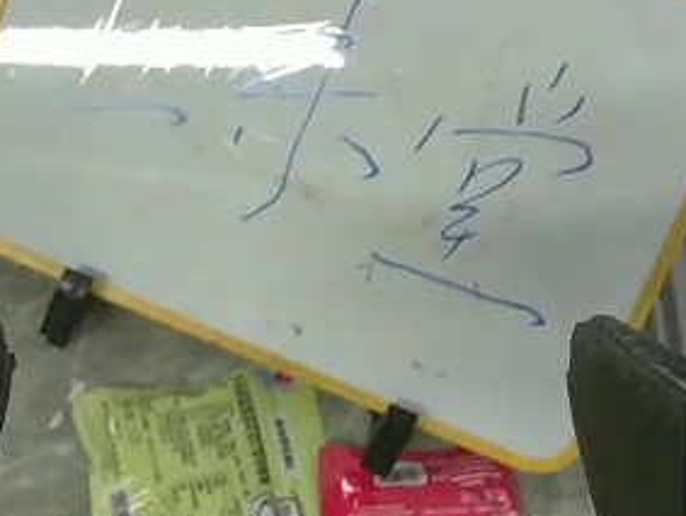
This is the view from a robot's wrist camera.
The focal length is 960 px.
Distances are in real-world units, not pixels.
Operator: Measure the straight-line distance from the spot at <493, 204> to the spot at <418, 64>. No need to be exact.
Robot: around 6 centimeters
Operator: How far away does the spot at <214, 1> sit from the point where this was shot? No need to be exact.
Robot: around 38 centimeters
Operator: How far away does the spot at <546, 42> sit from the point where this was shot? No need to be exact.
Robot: around 38 centimeters
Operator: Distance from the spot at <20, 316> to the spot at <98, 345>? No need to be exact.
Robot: around 4 centimeters
